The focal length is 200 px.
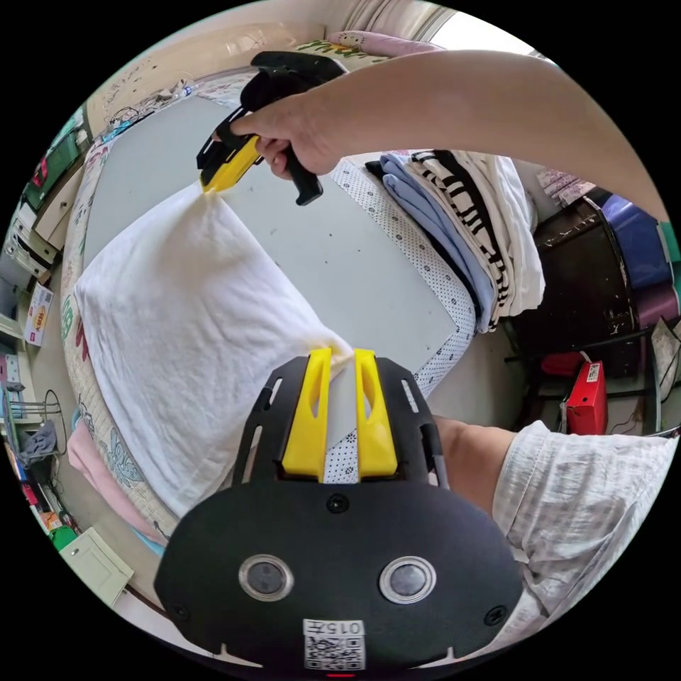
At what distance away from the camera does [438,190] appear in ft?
1.176

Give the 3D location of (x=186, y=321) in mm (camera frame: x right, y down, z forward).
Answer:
(-250, -43, 262)

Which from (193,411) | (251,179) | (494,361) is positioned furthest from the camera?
(494,361)

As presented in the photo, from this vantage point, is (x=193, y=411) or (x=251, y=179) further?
(x=251, y=179)

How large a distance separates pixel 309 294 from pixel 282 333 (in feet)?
0.317

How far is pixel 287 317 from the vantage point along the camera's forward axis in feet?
0.912

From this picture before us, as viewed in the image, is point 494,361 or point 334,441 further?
point 494,361

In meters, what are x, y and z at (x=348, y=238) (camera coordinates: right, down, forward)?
(0.015, -0.229, 0.380)

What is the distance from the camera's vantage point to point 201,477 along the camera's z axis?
0.240 meters

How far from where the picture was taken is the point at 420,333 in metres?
0.387

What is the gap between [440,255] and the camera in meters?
0.444

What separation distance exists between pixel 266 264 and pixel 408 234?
34.3cm

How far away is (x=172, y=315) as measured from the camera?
258 millimetres

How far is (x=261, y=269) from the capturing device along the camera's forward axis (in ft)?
0.986

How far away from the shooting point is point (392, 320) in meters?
0.375

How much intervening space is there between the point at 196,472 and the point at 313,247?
456 millimetres

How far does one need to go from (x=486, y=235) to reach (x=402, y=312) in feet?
1.038

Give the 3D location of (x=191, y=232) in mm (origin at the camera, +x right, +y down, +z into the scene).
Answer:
(-291, -225, 281)

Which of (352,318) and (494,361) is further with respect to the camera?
(494,361)

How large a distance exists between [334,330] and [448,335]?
0.263m

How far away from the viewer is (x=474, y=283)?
42.8 centimetres

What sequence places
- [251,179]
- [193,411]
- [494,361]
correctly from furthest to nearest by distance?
[494,361], [251,179], [193,411]

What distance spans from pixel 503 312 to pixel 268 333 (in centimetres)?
61.9
